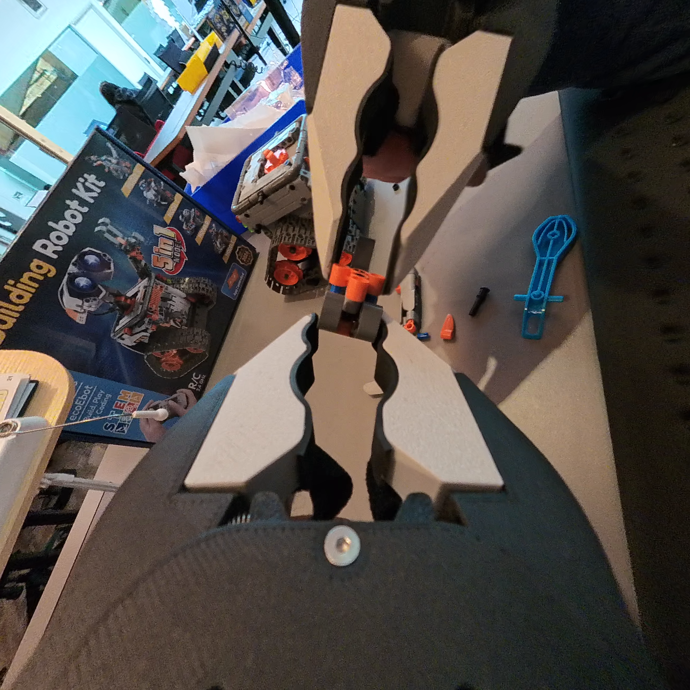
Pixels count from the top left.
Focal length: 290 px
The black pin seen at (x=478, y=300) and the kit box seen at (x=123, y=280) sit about 15 inches from each other.
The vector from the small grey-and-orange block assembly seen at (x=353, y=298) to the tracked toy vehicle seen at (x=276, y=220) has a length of 9 inches.
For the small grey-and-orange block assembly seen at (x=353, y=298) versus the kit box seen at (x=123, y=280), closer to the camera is the small grey-and-orange block assembly.
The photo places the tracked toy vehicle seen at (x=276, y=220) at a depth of 12 inches.
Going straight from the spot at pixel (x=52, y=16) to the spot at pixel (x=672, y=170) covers 306 inches.
